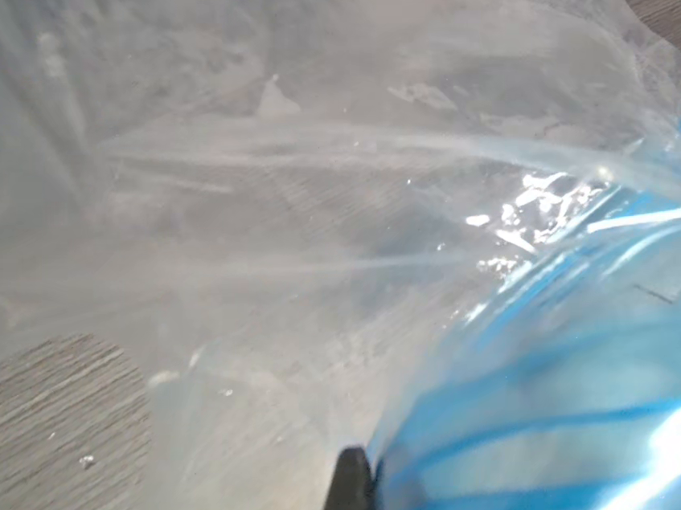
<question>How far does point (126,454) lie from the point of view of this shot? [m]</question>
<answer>0.220 m</answer>
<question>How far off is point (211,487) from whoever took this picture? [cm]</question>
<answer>22.8 cm</answer>
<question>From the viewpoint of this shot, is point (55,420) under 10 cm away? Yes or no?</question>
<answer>no</answer>
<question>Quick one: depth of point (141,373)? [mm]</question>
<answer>221 mm</answer>
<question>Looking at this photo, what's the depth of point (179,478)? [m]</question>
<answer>0.225 m</answer>
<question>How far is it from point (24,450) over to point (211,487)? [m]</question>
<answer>0.068 m</answer>
